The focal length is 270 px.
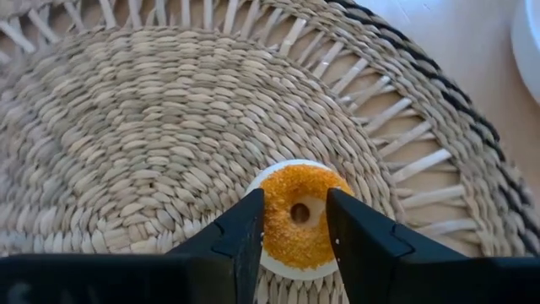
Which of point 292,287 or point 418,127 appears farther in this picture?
point 418,127

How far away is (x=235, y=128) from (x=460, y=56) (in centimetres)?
15.1

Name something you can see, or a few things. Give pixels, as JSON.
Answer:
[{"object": "orange-iced donut", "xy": [297, 221]}]

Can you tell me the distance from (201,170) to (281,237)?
54 mm

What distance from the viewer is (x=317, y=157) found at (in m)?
0.142

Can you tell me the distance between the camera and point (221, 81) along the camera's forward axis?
0.149 m

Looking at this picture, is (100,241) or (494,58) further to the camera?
(494,58)

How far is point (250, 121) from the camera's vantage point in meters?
0.147

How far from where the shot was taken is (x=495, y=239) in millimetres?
136

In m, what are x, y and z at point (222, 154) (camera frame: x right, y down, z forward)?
(-0.026, 0.000, 0.142)

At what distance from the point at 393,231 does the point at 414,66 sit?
12.4 cm

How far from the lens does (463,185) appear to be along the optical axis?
144 millimetres

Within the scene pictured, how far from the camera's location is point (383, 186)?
0.461ft

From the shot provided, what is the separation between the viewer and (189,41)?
15.5 centimetres

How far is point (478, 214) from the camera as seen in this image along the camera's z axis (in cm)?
13.9

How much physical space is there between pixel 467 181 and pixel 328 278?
9.0cm

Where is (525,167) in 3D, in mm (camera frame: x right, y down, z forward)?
(144, 8, 154)
